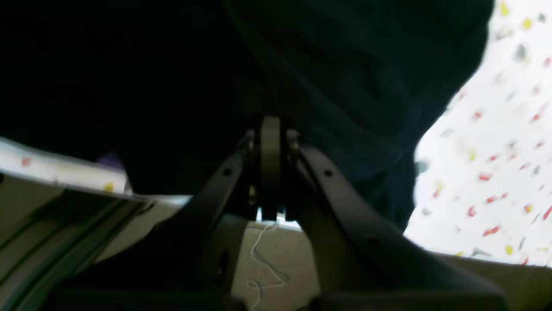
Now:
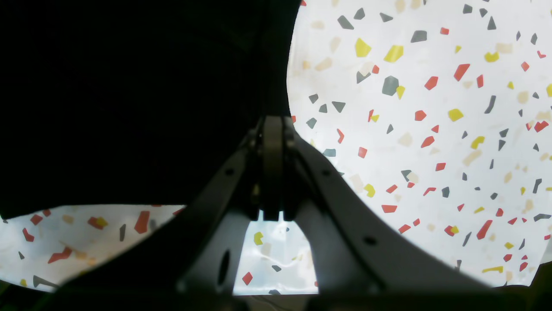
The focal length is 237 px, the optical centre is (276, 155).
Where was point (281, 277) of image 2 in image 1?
hidden
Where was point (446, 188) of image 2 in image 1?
[539, 166]
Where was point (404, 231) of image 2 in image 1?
[485, 201]
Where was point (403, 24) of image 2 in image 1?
out of view
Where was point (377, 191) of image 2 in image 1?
[475, 156]
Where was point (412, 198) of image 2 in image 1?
[504, 170]
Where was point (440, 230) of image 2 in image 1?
[517, 207]
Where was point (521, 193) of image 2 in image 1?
out of view
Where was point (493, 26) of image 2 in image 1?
out of view
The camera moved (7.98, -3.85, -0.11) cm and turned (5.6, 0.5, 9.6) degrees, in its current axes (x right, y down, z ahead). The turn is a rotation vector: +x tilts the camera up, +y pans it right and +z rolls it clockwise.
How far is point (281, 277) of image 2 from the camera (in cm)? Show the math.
Match in image 1: hidden, so can't triangulate
Depth by eye ≈ 21.1 cm
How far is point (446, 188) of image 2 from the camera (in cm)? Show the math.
Match in image 1: (539, 166)
Lens distortion: too large to triangulate
Depth by eye ≈ 20.8 cm
